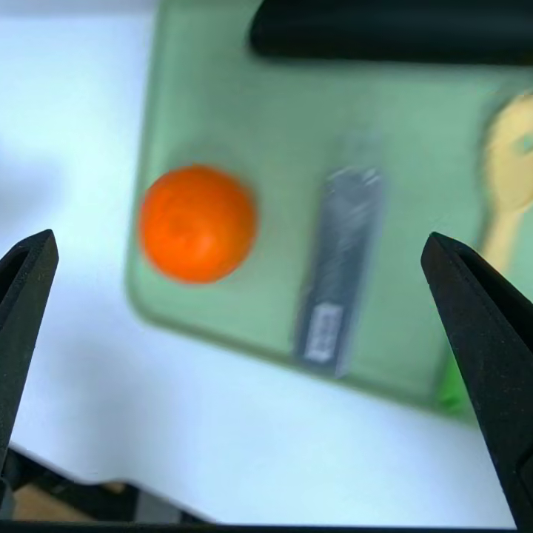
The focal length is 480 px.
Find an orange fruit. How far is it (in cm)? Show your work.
Position in the image: (197, 209)
Edge pixels: (174, 279), (219, 170)
Apparent size = sqrt((219 - 174)^2 + (279 - 170)^2) = 118 px
Physical size ≈ 6.9 cm
Depth = focal length * physical size / apparent size = 480 * 6.9 / 118 = 28.1 cm
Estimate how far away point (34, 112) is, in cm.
41.2
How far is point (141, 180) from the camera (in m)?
0.368
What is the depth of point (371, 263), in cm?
29.2
